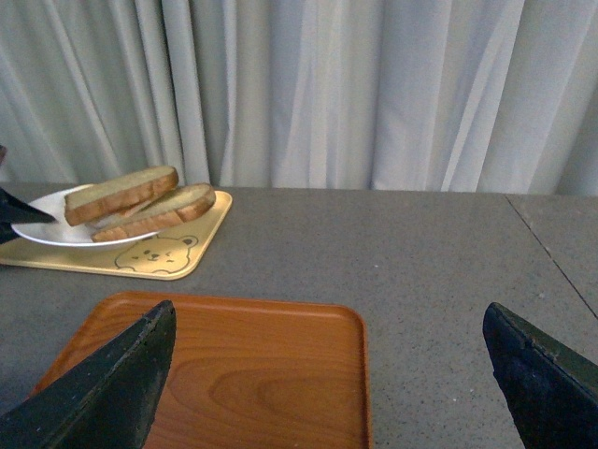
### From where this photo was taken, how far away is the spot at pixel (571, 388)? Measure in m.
0.071

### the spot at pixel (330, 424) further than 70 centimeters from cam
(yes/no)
No.

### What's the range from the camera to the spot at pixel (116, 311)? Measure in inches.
16.9

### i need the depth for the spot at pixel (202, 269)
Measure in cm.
49.4

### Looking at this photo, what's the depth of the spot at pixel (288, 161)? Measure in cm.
64.6

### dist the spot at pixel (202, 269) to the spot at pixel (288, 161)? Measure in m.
0.254

